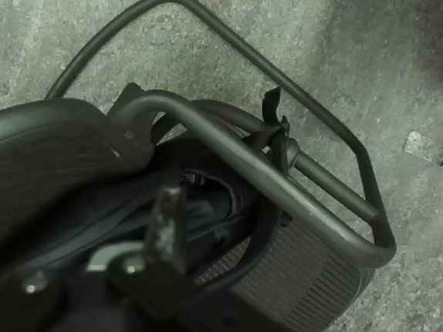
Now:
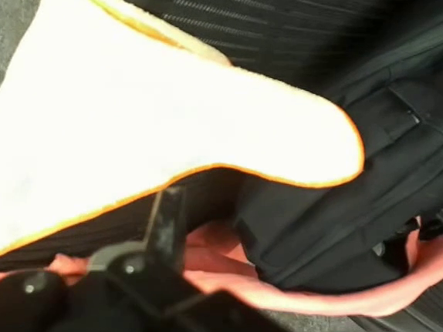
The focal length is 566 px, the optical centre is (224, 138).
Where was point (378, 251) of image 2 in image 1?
out of view
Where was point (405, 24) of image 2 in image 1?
[51, 233]
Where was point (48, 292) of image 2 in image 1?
on the gripper
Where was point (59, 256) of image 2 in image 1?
out of view
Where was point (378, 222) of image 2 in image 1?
out of view
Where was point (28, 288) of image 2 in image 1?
on the gripper
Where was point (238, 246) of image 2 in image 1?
out of view
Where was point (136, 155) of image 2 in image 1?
out of view
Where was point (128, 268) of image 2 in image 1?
on the gripper
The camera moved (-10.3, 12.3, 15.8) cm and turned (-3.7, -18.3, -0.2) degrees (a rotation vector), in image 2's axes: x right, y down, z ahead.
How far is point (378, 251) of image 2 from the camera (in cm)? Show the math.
Same point in image 1: out of view, so can't triangulate
Depth ≈ 47.4 cm
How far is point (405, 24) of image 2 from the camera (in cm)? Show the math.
Same point in image 1: (51, 233)
Lens distortion: small
Without the rotation = (51, 233) rotated by (3.7, 18.3, 0.2) degrees = (237, 192)
Parallax in x = 237 - 405 = -168 px
Pixels from centre = 237 - 224 = 13 px
Depth = (focal length * move right - pixels from centre * move ahead) / parallax = (566 * (-10.3) - 13 * 15.8) / (-168) = (-5829.8 - 205.4) / (-168) = -6035.2 / (-168) = 35.9 cm
